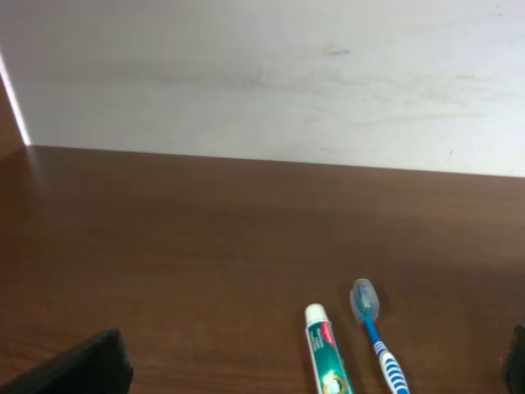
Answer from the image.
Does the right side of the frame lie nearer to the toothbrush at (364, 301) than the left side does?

yes

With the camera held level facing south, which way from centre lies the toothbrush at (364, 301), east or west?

west

